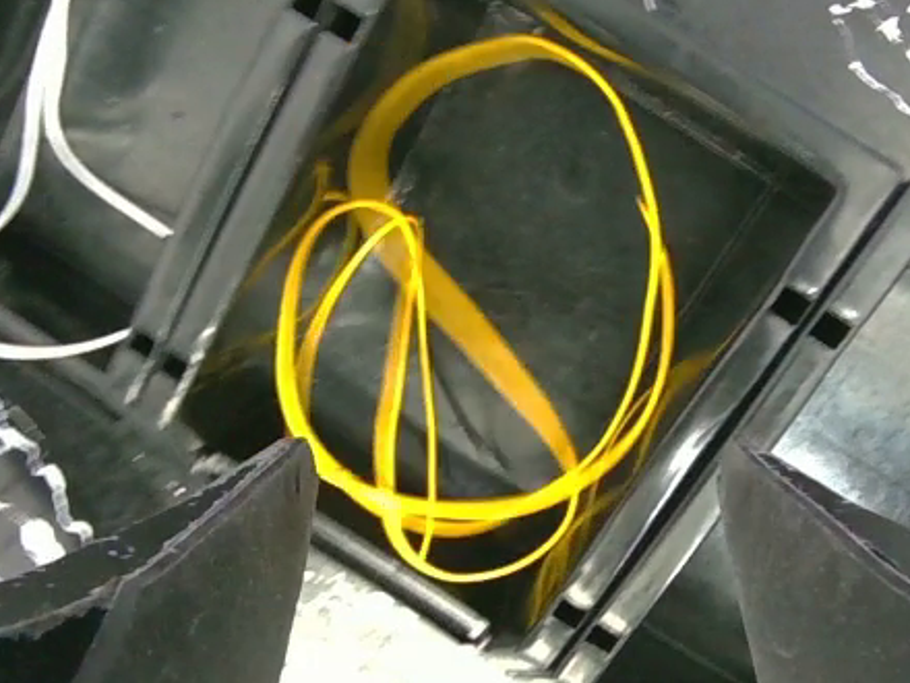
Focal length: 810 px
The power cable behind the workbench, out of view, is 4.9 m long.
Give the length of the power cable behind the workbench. The power cable is 4.9 m long.
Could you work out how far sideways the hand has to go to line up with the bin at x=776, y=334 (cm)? right 5.6 cm
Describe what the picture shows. A gripper's two dark fingers are positioned over a black plastic bin holding a loosely coiled yellow strap, with white strands in a neighbouring compartment to the left.
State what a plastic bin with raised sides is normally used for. Holding and sorting items
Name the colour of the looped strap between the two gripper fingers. The looped strap is yellow.
